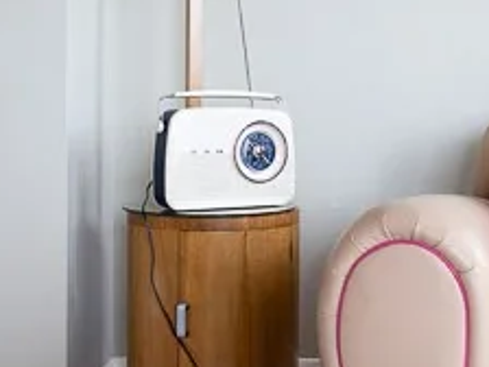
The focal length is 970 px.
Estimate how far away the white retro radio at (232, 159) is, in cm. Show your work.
Edges: (153, 151), (295, 151)
Real size ≈ 31.7 cm
Apparent size = 295 − 153 = 142 px
Distance from the camera = focal length × real size ÷ apparent size = 970 × 31.7 ÷ 142 = 216.5 cm
